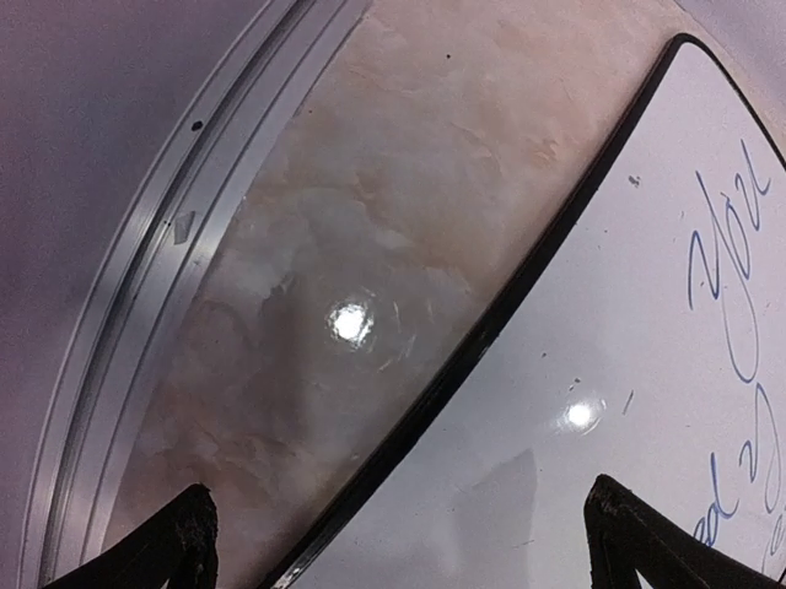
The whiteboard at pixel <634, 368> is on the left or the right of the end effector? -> Right
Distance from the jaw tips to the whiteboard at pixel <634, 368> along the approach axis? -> 46 millimeters
